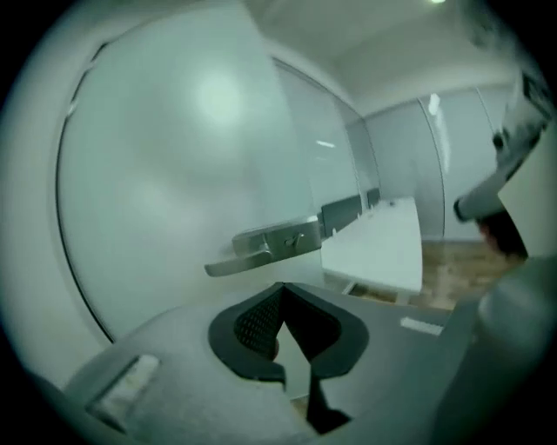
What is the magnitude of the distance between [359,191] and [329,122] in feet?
2.583

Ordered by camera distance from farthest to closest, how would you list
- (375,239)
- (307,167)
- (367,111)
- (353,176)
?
1. (367,111)
2. (353,176)
3. (307,167)
4. (375,239)

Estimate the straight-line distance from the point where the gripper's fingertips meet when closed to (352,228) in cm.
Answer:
100.3

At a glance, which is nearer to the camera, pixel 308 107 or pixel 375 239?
pixel 375 239

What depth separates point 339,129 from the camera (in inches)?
47.14

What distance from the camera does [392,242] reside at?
56.3 cm

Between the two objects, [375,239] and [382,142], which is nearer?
[375,239]

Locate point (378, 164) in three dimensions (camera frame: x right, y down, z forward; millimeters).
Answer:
(1793, -1019, 1973)

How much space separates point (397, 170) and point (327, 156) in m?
1.831

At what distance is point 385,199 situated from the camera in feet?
6.653

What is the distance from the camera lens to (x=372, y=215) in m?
1.193

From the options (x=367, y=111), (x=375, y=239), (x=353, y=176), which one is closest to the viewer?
(x=375, y=239)

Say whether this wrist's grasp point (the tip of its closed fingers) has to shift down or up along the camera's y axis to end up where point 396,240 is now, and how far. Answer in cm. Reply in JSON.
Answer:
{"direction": "down", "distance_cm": 5.5}

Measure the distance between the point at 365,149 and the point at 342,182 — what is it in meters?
1.150

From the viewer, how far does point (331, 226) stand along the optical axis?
0.892 m

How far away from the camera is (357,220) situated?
1124 millimetres

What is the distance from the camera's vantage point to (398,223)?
2.523 ft

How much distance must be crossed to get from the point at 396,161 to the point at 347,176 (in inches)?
60.87

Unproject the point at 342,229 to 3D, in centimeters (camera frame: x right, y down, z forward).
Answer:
(49.9, 7.1, 99.3)

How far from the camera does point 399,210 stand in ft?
3.572

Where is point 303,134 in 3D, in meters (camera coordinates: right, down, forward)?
(0.165, -0.613, 0.830)

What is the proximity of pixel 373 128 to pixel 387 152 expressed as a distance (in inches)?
20.65

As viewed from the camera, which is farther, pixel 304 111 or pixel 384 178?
pixel 384 178

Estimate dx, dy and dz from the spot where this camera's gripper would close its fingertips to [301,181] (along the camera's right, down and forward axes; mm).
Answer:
(115, -278, 621)

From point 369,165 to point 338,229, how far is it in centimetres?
144.3

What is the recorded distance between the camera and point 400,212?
1013 mm
